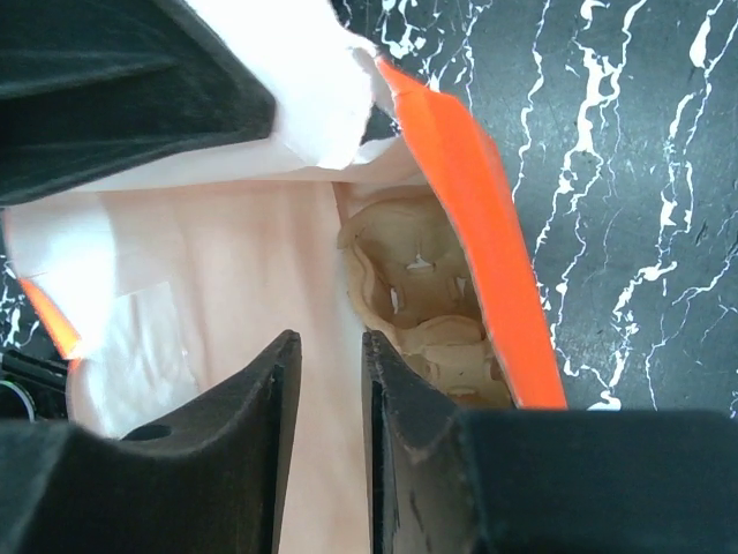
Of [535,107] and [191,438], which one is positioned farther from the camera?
[535,107]

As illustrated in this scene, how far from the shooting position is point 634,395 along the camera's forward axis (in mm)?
350

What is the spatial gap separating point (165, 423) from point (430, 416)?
43mm

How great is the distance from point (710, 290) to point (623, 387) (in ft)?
0.277

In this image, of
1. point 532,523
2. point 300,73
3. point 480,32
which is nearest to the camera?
point 532,523

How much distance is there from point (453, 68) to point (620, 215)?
0.147 metres

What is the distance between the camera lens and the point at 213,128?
130mm

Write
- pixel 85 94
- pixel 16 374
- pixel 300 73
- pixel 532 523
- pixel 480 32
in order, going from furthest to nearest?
pixel 16 374
pixel 480 32
pixel 300 73
pixel 85 94
pixel 532 523

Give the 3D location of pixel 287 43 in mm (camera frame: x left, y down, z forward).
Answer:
(22, -62, 132)

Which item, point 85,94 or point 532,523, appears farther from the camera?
point 85,94

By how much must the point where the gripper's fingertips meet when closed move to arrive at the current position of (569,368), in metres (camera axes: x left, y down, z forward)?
(-0.154, 0.046, 0.208)

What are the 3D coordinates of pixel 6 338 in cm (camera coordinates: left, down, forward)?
(35.5, 6.0, 47.3)

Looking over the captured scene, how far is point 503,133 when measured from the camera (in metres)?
0.339

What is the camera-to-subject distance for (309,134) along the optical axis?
0.150 m

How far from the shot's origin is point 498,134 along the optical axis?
1.115 ft

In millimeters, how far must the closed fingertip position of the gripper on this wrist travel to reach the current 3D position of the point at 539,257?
240

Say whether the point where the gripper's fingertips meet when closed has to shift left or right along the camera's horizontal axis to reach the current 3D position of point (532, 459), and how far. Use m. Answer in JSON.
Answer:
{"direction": "right", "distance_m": 0.023}

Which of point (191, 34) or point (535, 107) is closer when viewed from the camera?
point (191, 34)

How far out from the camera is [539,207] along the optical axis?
0.342 meters

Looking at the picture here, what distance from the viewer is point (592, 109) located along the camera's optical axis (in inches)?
12.79

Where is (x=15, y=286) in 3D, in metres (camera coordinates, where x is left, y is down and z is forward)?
(0.335, 0.009, 0.459)

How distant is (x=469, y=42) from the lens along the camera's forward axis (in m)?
0.334

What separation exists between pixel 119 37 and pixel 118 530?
102mm

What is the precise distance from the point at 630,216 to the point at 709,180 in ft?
0.161

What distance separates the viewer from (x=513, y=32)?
0.327 m

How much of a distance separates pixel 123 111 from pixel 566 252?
0.299 metres

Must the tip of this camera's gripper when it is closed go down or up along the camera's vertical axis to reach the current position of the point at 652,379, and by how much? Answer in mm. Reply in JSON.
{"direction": "down", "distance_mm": 51}
